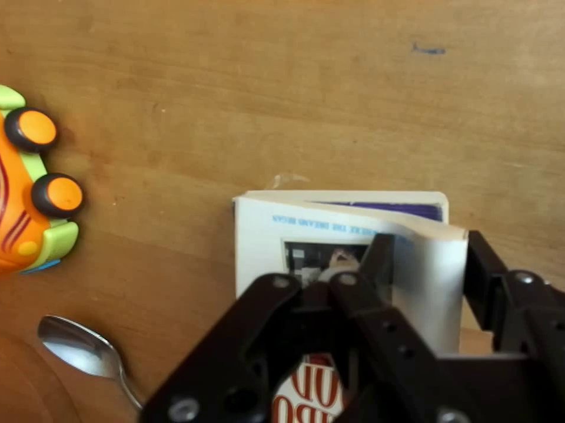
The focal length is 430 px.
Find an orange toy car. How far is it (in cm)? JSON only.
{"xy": [22, 200], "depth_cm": 25.8}
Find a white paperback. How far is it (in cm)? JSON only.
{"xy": [301, 238], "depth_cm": 17.7}
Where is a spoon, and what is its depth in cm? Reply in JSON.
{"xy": [73, 342], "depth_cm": 29.9}
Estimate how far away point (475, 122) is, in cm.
19.0
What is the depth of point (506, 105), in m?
0.184
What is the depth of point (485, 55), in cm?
18.2
